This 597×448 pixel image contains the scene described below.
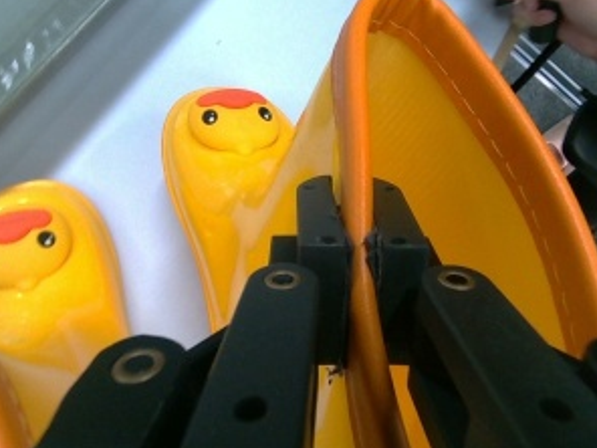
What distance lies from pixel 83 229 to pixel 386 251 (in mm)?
221

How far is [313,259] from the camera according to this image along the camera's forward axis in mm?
85

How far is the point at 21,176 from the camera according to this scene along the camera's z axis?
279 millimetres

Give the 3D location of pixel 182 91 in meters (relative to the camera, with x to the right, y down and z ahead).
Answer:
(-0.082, -0.094, 0.314)

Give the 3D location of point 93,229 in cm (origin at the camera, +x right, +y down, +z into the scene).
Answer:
(-12.0, 0.3, 26.2)

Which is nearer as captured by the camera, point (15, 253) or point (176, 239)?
point (15, 253)

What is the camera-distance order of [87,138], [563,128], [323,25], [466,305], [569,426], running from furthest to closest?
[563,128] > [323,25] > [87,138] > [466,305] > [569,426]

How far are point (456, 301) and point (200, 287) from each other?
9.82 inches

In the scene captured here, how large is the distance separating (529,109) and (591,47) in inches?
38.21

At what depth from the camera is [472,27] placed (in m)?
0.399

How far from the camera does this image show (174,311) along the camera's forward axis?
0.964 ft

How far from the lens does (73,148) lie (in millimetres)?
290

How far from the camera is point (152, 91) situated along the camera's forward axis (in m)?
0.309

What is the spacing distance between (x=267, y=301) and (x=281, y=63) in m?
0.299

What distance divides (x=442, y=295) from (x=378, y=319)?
17mm

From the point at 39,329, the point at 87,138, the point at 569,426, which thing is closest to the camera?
the point at 569,426

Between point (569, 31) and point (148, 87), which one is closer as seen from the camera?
point (148, 87)

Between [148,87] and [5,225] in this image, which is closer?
[5,225]

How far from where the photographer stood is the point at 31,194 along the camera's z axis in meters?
0.249

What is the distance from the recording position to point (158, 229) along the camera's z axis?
0.298 metres

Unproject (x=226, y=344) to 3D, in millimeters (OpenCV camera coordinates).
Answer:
(-10, 17, 63)

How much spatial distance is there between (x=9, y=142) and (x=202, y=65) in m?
0.135

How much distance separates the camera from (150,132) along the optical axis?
1.000 feet
